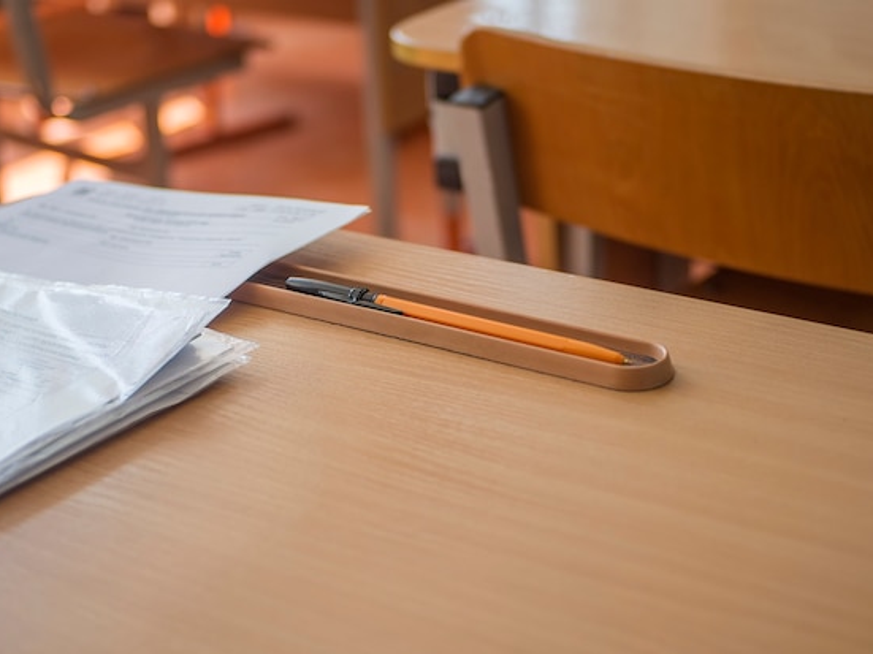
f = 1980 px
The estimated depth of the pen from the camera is 80 cm.
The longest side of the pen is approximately 14 cm.
